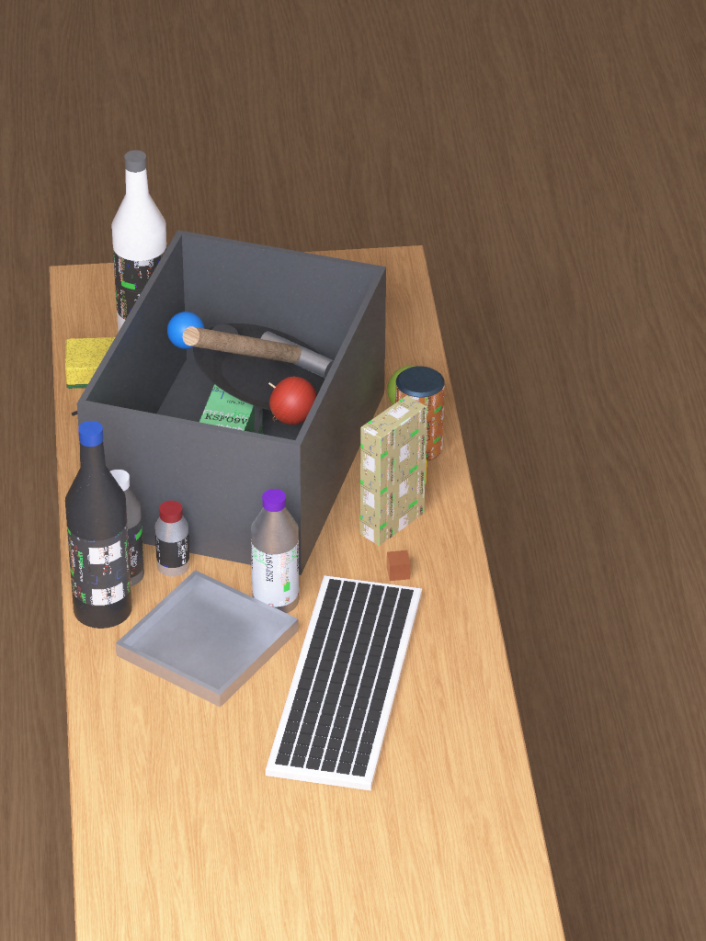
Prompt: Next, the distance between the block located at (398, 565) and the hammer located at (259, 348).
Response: about 0.35 m

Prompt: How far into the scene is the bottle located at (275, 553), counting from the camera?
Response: about 3.74 m

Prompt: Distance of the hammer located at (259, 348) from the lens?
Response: about 3.93 m

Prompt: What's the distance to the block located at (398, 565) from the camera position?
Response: about 3.85 m

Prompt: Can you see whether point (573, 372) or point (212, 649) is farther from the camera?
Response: point (573, 372)

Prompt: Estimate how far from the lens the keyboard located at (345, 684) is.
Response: about 3.69 m

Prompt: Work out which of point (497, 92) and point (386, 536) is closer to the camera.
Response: point (386, 536)

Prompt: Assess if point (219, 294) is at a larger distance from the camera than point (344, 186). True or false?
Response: false

